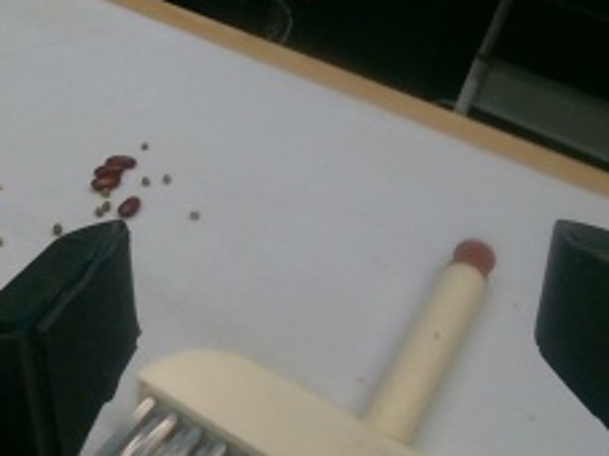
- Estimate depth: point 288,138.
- Looks like 39.8 cm.
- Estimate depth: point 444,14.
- Looks like 168.6 cm.
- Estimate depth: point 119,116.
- Looks like 37.4 cm.
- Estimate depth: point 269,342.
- Looks like 25.0 cm.
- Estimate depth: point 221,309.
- Looks like 25.8 cm.
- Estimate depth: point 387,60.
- Looks like 185.1 cm.
